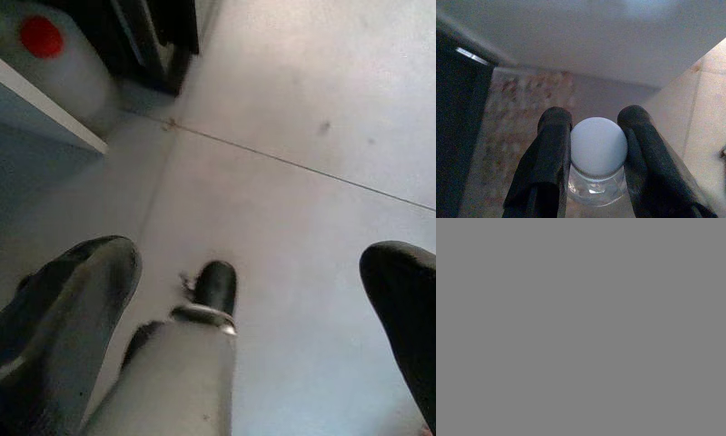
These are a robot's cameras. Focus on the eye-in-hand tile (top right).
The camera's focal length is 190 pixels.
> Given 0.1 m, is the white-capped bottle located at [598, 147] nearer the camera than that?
yes
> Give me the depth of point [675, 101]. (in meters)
0.624 m
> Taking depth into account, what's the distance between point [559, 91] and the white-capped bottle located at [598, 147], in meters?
0.635 m
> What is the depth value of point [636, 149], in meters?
0.069 m
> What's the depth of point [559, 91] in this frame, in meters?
0.703 m
